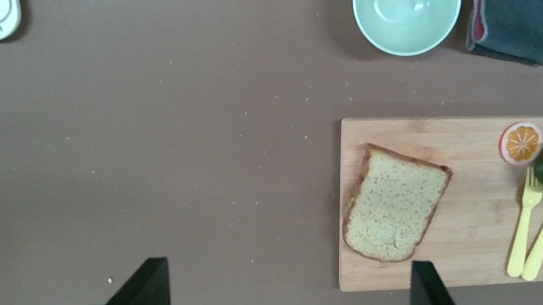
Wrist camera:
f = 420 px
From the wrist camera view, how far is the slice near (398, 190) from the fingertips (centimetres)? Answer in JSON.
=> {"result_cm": 37.4}
